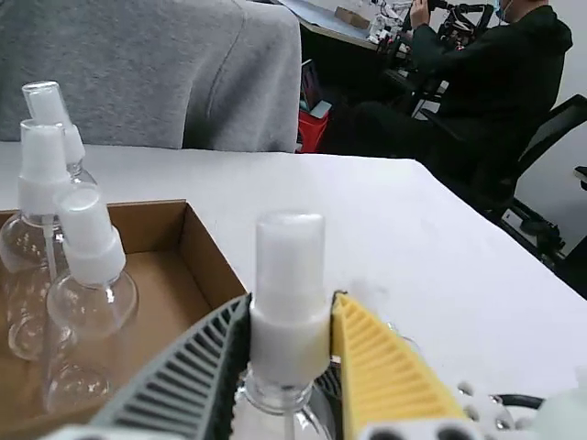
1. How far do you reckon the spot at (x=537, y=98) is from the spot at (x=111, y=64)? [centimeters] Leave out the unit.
144.6
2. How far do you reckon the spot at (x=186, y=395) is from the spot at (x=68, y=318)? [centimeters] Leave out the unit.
13.5
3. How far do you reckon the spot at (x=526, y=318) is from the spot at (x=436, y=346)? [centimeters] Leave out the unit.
15.1
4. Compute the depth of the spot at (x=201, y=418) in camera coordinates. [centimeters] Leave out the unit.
7.9
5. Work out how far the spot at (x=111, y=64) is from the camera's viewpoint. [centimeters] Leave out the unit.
40.4
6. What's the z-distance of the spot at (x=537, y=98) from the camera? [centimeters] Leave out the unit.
141.0
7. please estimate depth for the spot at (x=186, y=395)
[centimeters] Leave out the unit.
8.4
